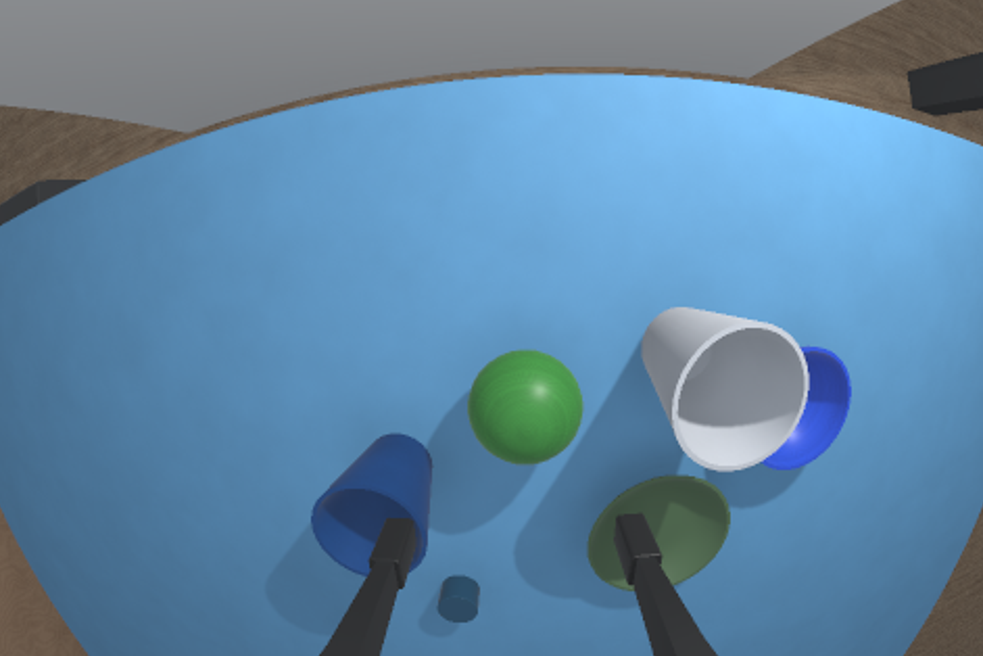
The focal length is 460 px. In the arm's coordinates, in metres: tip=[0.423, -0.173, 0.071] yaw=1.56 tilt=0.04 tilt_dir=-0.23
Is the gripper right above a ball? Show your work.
Ball: pixel (524, 406)
Spot straight below the gripper: (515, 412)
Gap right in the picture ≈ 0.006 m
Gap up in the picture ≈ 0.003 m
Picture right, in the arm's axes = (cos(yaw), sin(yaw)) = (cos(1.56), sin(1.56)) = (0.011, 1.000)
Picture up, in the arm's axes = (-sin(yaw), cos(yaw)) = (-1.000, 0.011)
Move = gap right · picture right + gap up · picture up = 0.006 · (0.011, 1.000) + 0.003 · (-1.000, 0.011) = (-0.003, 0.006) m
Goal = tip + move = (0.423, -0.173) + (-0.003, 0.006) = (0.420, -0.167) m
Distance to move = √((-0.003)² + 0.006²) = 0.007 m
Lined up (within 0.02 m)? 0.007 < 0.02, so yes
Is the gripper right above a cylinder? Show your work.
Cylinder: pixel (460, 598)
Spot straight below the gripper: (515, 412)
Gap right in the picture ≈ -0.048 m
Gap up in the picture ≈ -0.192 m
Picture right, in the arm's axes = (cos(yaw), sin(yaw)) = (cos(1.56), sin(1.56)) = (0.011, 1.000)
Picture up, in the arm's axes = (-sin(yaw), cos(yaw)) = (-1.000, 0.011)
Move = gap right · picture right + gap up · picture up = -0.048 · (0.011, 1.000) + (-0.192) · (-1.000, 0.011) = (0.191, -0.050) m
Goal = tip + move = (0.423, -0.173) + (0.191, -0.050) = (0.614, -0.223) m
Distance to move = √(0.191² + (-0.050)²) = 0.197 m
Lined up (within 0.02 m)? 0.197 ≥ 0.02, so no
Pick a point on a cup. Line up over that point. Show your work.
Cup: pixel (725, 385)
Spot straight below the gripper: (515, 412)
Gap right in the picture ≈ 0.142 m
Gap up in the picture ≈ -0.001 m
Picture right, in the arm's axes = (cos(yaw), sin(yaw)) = (cos(1.56), sin(1.56)) = (0.011, 1.000)
Picture up, in the arm's axes = (-sin(yaw), cos(yaw)) = (-1.000, 0.011)
Move = gap right · picture right + gap up · picture up = 0.142 · (0.011, 1.000) + (-0.001) · (-1.000, 0.011) = (0.003, 0.142) m
Goal = tip + move = (0.423, -0.173) + (0.003, 0.142) = (0.426, -0.031) m
Distance to move = √(0.003² + 0.142²) = 0.142 m
Lined up before the move (within 0.02 m)? 0.142 ≥ 0.02, so no
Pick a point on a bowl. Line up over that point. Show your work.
Bowl: pixel (675, 523)
Spot straight below the gripper: (515, 412)
Gap right in the picture ≈ 0.133 m
Gap up in the picture ≈ -0.137 m
Picture right, in the arm's axes = (cos(yaw), sin(yaw)) = (cos(1.56), sin(1.56)) = (0.011, 1.000)
Picture up, in the arm's axes = (-sin(yaw), cos(yaw)) = (-1.000, 0.011)
Move = gap right · picture right + gap up · picture up = 0.133 · (0.011, 1.000) + (-0.137) · (-1.000, 0.011) = (0.138, 0.131) m
Goal = tip + move = (0.423, -0.173) + (0.138, 0.131) = (0.561, -0.042) m
Distance to move = √(0.138² + 0.131²) = 0.190 m
Lined up before the move (within 0.02 m)? 0.190 ≥ 0.02, so no
